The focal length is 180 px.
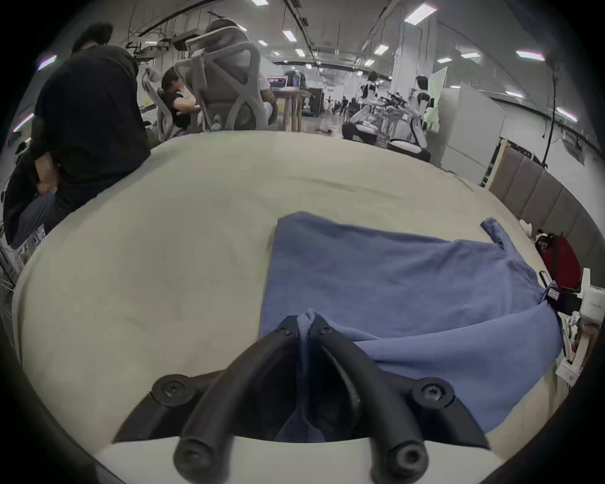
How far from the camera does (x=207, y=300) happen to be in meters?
0.138

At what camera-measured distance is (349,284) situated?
0.532ft

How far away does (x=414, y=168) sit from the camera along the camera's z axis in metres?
0.541

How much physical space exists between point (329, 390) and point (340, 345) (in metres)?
0.023

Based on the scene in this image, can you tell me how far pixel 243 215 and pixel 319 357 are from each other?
7.84 inches

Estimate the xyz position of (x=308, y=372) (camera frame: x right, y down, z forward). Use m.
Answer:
(0.003, 0.070, 0.081)

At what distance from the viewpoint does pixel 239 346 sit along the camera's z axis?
11.4 cm

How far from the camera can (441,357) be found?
0.096 meters

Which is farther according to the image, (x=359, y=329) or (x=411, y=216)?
(x=411, y=216)

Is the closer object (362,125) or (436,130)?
(436,130)

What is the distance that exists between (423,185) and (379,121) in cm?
353.2

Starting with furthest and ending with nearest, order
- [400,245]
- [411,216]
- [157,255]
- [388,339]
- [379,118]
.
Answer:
[379,118] → [411,216] → [400,245] → [157,255] → [388,339]

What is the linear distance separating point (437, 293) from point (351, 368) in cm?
16.0

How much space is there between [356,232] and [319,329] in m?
0.146

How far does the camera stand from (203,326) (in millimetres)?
120

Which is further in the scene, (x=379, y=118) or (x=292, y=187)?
(x=379, y=118)

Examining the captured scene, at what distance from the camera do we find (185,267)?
0.523 feet

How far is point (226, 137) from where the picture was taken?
611 millimetres

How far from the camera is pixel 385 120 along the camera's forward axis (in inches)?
108.20

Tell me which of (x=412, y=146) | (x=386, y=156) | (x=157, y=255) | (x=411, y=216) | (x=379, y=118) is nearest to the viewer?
(x=157, y=255)

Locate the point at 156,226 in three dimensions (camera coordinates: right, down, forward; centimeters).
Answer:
(-21.0, -2.3, 20.1)

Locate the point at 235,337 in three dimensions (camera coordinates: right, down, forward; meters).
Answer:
(-0.051, 0.073, 0.119)

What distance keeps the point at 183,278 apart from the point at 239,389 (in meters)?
0.140
